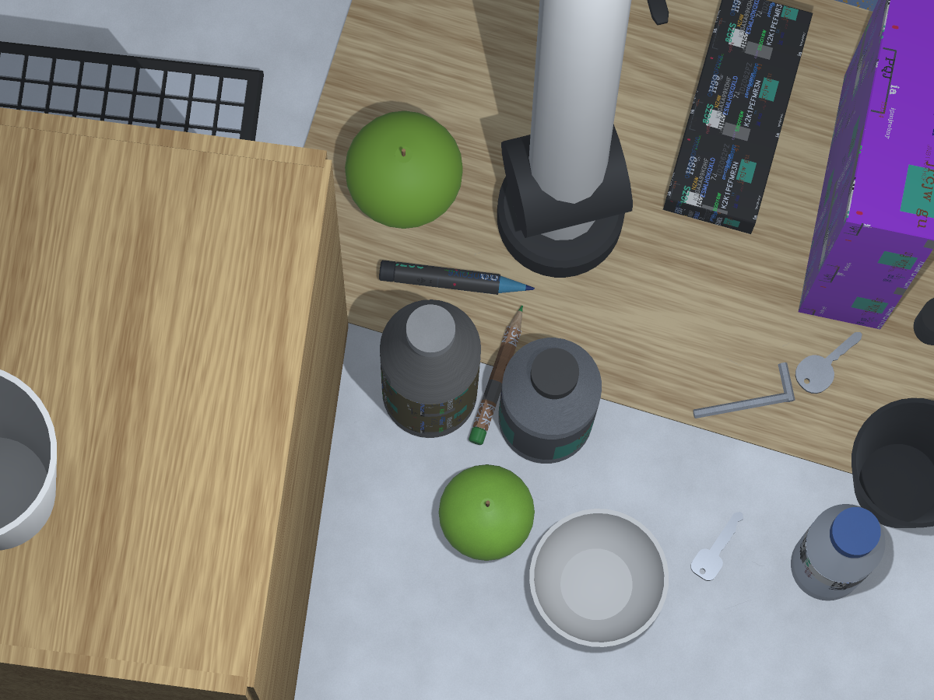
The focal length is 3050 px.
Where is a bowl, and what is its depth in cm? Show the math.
Pixel: (598, 577)
Edge pixels: (529, 577), (668, 577)
Apparent size = 668 − 529 = 139 px
Actual size ≈ 9.0 cm
Depth = focal length × actual size / apparent size = 3050 × 9.0 / 139 = 197.5 cm
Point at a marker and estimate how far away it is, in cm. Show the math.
Pixel: (448, 278)
Edge pixels: (380, 270), (534, 288)
Apparent size = √((534 − 380)² + (288 − 270)²) = 155 px
Actual size ≈ 10.4 cm
Depth = focal length × actual size / apparent size = 3050 × 10.4 / 155 = 204.6 cm
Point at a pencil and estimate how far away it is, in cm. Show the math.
Pixel: (496, 380)
Edge pixels: (474, 443), (521, 306)
Apparent size = √((521 − 474)² + (443 − 306)²) = 145 px
Actual size ≈ 9.9 cm
Depth = focal length × actual size / apparent size = 3050 × 9.9 / 145 = 208.2 cm
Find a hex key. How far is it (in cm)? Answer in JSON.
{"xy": [753, 401], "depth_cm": 203.4}
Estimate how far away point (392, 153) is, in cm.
199.8
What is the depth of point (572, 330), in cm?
204.8
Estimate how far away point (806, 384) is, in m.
2.039
